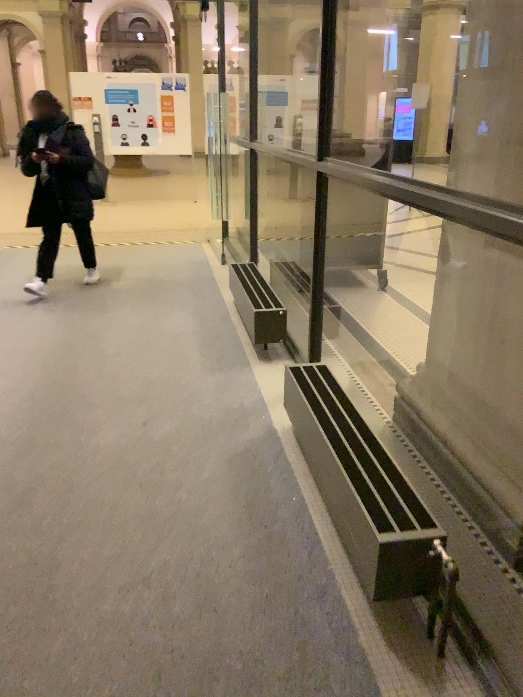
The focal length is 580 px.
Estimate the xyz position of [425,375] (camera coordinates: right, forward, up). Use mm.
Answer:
(732, 2578, -155)

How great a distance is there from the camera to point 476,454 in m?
2.03

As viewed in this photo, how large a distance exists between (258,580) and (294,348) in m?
1.38

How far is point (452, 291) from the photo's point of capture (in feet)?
7.59

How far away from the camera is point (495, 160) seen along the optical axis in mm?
1980

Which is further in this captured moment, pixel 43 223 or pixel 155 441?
pixel 43 223

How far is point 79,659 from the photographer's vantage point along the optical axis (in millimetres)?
1538

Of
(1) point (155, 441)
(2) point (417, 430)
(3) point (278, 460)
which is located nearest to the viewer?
(2) point (417, 430)

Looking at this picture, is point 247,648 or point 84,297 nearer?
point 247,648

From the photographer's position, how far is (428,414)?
252 cm

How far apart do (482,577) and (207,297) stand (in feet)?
10.4

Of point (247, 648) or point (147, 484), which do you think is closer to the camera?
point (247, 648)

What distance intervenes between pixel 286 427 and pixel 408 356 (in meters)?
1.08

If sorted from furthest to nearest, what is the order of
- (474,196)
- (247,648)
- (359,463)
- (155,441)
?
(155,441), (359,463), (247,648), (474,196)

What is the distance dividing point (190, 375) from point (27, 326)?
1.43 m

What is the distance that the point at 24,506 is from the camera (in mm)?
2127

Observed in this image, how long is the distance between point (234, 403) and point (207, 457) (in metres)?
0.50

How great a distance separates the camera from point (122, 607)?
170 centimetres

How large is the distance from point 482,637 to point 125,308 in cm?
331

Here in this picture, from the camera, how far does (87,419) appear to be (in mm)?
2746

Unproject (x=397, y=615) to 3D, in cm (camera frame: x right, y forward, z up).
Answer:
(40, 169, -80)

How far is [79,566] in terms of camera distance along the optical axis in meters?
1.85

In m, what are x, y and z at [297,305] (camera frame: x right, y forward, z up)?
(0.23, 3.58, 0.22)
